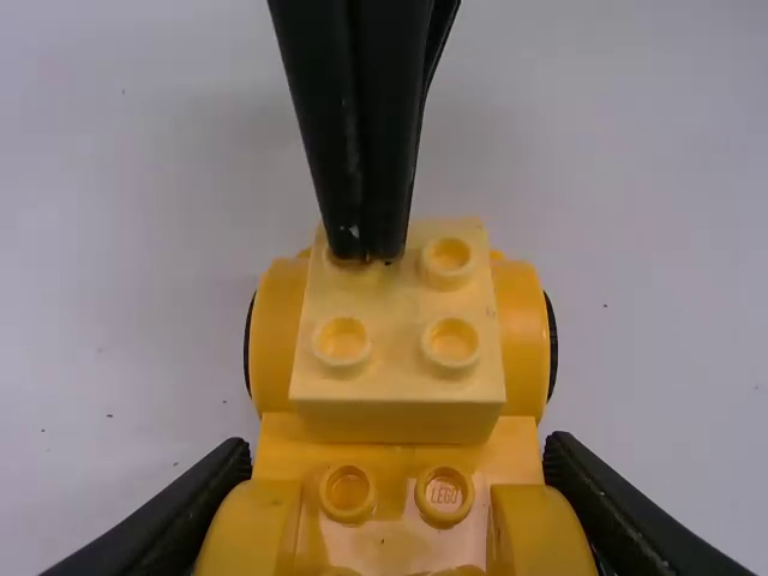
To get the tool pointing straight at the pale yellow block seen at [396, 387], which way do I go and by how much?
0.0cm to the left, 3.1cm up

